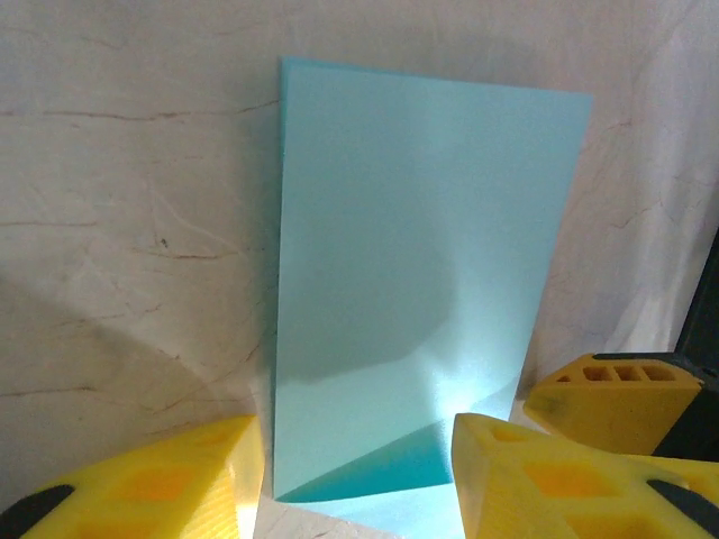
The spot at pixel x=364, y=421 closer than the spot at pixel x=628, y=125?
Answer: Yes.
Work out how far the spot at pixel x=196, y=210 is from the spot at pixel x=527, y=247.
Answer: 0.09 m.
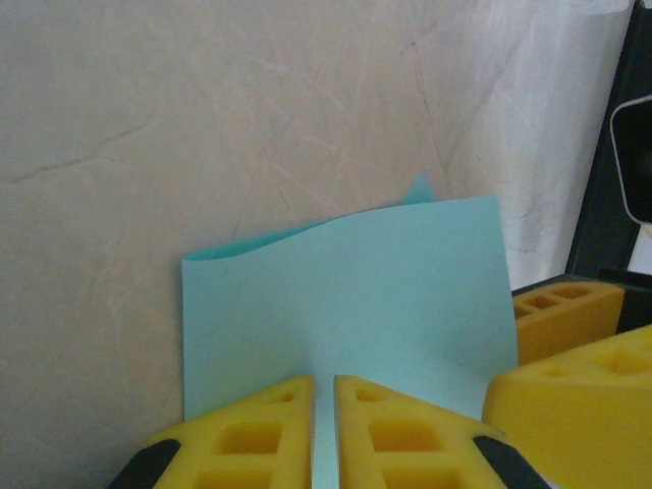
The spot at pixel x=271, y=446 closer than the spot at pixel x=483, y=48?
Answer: Yes.
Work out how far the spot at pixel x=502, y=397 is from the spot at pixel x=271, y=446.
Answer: 0.05 m.
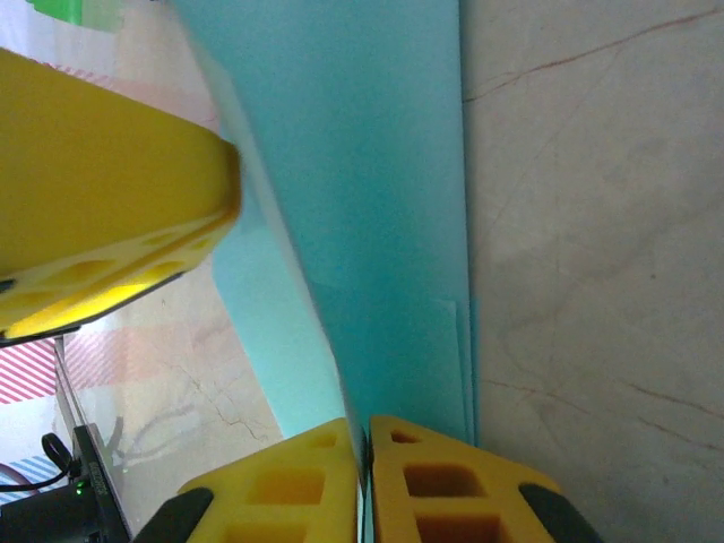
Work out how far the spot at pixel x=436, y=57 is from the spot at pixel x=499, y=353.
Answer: 0.06 m.
